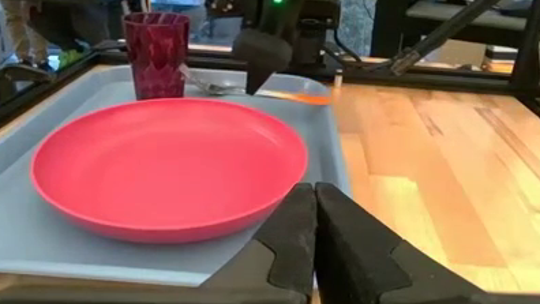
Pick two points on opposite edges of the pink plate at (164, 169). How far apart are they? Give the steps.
Actual size: about 24.8 cm
Edge pixels: (32, 170), (304, 170)
Size in the image = 304 - 32 = 272 px
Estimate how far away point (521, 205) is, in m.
0.449
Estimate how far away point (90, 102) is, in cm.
61.2
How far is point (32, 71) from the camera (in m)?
0.623
